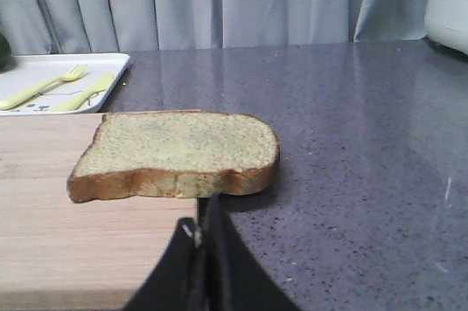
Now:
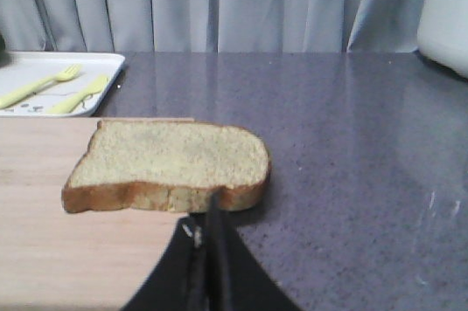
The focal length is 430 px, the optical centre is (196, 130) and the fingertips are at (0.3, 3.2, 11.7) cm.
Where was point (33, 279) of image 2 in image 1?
[40, 267]
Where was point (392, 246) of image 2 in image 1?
[409, 224]
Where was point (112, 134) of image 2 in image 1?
[117, 126]
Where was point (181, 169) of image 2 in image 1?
[188, 156]
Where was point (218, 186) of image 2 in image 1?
[225, 170]
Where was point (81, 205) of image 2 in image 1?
[88, 194]
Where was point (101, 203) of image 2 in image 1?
[107, 191]
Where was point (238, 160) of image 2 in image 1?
[246, 145]
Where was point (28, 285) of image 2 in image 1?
[34, 272]
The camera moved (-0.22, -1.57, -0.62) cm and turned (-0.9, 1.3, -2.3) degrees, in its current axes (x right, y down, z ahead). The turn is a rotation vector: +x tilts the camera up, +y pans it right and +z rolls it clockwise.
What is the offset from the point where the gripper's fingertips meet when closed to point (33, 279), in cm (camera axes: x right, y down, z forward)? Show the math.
In image 1: (40, 267)
Lens distortion: small
With the camera's turn undone = (40, 267) rotated by (0.9, -1.3, 2.3) degrees = (24, 254)
Parallax in y = 254 - 279 = -25 px
Pixels from centre = 254 - 130 = 124 px
Depth = (focal length * move down - pixels from centre * move ahead) / parallax = (430 * (-1.57) - 124 * (-0.62)) / (-25) = (-675.1 - (-76.88)) / (-25) = -598.22 / (-25) = 23.9 cm
Right of the camera = (x - centre x) * depth / focal length = (33 - 196) * 23.9 / 430 = -9.1 cm
Down from the camera = (y - centre y) * depth / focal length = (279 - 130) * 23.9 / 430 = 8.3 cm
Offset = (right, down, depth) - fingertips = (-9.1, 8.3, 23.9) - (0.3, 3.2, 11.7) = (-9.4, 5.1, 12.2) cm
Between the fingers? no
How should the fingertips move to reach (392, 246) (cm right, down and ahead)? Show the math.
In image 1: (409, 224)
Lens distortion: small
With the camera's turn undone = (409, 224) rotated by (0.9, -1.3, 2.3) degrees = (393, 224)
Parallax in y = 224 - 246 = -22 px
Pixels from centre = 224 - 130 = 94 px
Depth = (focal length * move down - pixels from centre * move ahead) / parallax = (430 * (-1.57) - 94 * (-0.62)) / (-22) = (-675.1 - (-58.28)) / (-22) = -616.82 / (-22) = 28.0 cm
Right of the camera: about 12.6 cm
Down from the camera: about 7.5 cm
Offset = (right, down, depth) - fingertips = (12.6, 7.5, 28.0) - (0.3, 3.2, 11.7) = (12.3, 4.3, 16.3) cm
Between the fingers? no
